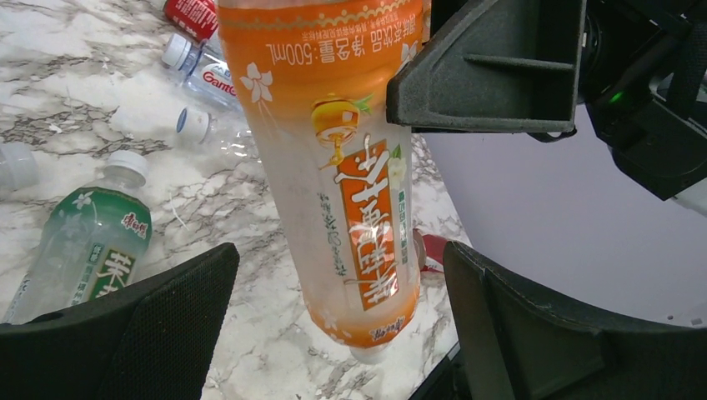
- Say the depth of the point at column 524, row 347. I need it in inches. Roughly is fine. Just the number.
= 3
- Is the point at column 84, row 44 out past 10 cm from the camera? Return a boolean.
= True
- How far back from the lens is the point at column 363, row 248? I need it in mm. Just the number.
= 144
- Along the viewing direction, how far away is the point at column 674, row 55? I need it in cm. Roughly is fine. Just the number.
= 20
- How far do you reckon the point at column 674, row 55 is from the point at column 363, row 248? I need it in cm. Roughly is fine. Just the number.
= 21
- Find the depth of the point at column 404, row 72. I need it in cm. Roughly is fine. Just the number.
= 11
